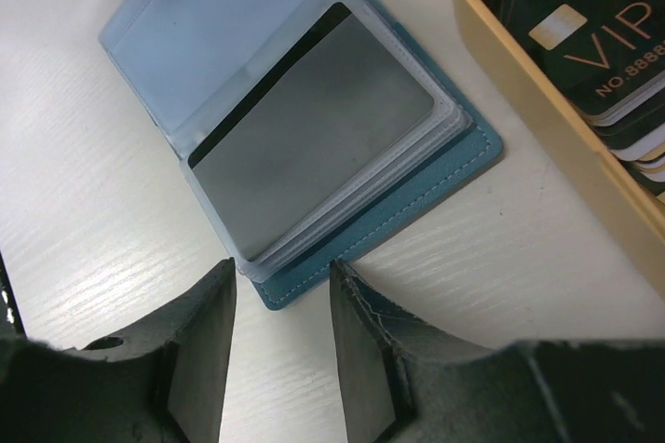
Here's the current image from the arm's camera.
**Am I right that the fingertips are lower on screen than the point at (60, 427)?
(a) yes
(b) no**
(b) no

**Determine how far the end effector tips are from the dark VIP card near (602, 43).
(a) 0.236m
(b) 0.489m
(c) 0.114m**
(c) 0.114m

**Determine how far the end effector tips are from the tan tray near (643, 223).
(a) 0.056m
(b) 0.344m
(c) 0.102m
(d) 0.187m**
(c) 0.102m

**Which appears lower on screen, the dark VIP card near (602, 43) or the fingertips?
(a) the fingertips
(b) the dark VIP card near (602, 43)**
(a) the fingertips

